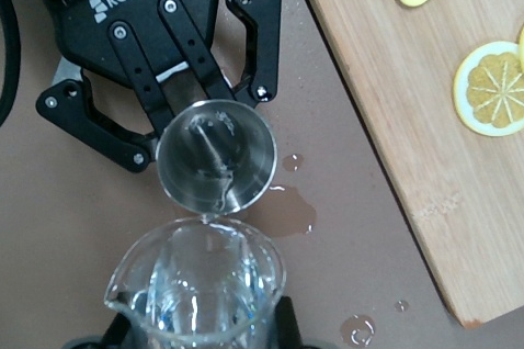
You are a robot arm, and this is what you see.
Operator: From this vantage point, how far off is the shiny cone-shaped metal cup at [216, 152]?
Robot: 15.7 cm
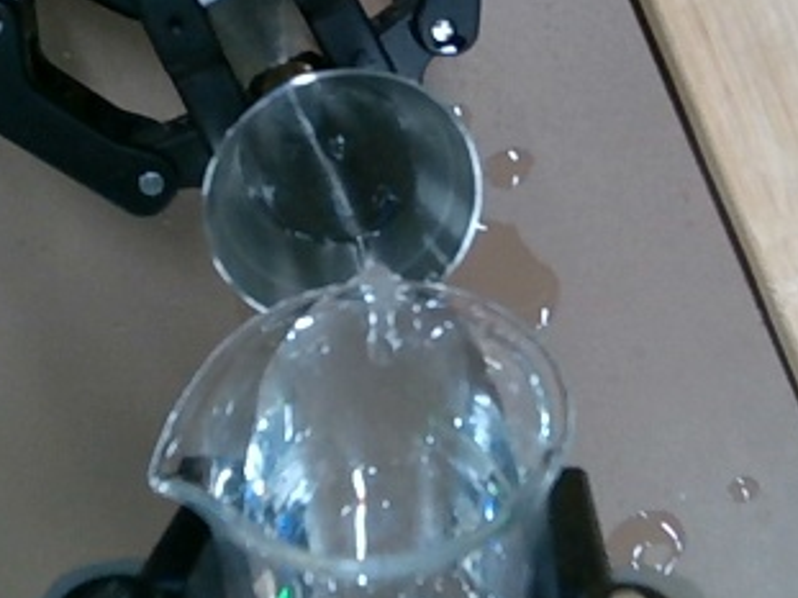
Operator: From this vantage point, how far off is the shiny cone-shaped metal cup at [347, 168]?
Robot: 16.3 cm
